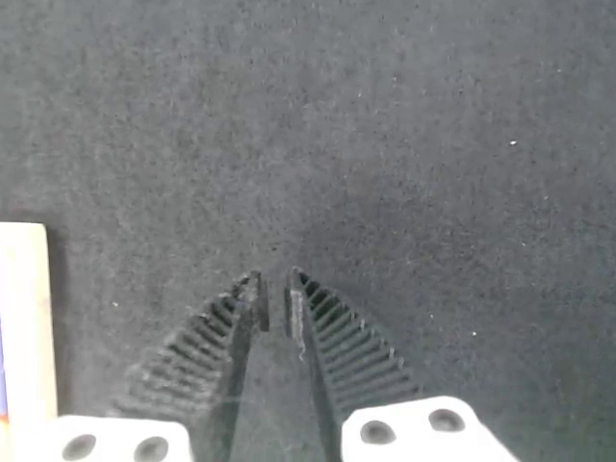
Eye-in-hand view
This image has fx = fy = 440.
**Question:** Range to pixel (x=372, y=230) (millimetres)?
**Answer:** 138 millimetres

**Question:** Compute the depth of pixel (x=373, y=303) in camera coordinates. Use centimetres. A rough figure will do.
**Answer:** 14 centimetres

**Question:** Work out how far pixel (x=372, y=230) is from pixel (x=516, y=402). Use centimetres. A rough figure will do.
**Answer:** 7 centimetres

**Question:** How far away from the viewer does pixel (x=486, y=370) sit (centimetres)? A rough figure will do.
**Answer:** 14 centimetres

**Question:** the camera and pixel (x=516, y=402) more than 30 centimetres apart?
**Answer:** nope

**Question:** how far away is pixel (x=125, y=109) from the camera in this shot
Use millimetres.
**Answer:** 133 millimetres

